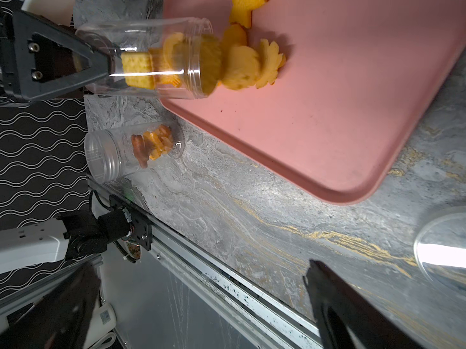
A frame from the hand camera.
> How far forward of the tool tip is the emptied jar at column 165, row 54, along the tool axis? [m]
around 0.125 m
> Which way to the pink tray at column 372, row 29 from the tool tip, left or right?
right
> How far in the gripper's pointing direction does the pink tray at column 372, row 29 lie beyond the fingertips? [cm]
around 12.0 cm
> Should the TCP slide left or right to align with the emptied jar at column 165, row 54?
left
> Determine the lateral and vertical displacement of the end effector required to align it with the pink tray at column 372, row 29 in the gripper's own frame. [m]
0.125 m right, 0.093 m up
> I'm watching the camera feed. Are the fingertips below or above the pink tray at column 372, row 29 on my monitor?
below
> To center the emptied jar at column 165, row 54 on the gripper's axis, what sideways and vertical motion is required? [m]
0.033 m left, 0.076 m up
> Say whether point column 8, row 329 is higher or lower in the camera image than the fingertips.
lower
